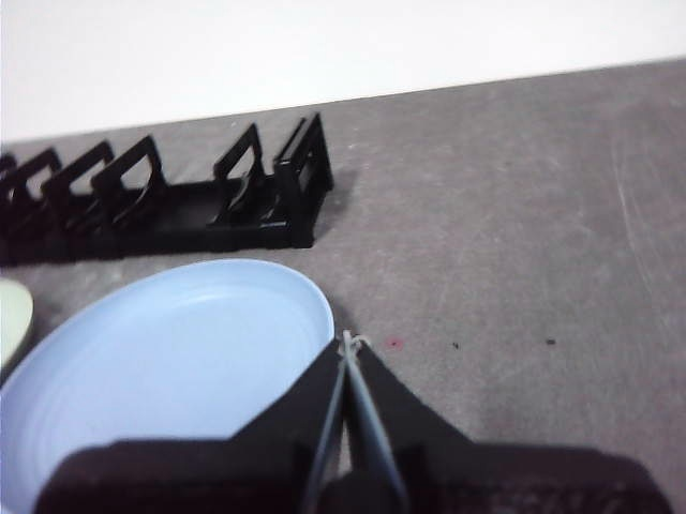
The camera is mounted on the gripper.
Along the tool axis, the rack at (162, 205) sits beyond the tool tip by 15.0in.
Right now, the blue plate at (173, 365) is 8.7in from the gripper tips.
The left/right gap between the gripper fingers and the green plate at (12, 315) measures 10.2in to the left.
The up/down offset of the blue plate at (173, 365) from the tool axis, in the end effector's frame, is 4.3in down.
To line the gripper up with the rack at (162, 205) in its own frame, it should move 7.8in to the left and 2.5in down.
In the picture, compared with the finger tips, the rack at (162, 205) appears higher.
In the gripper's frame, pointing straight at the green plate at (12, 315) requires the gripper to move down.
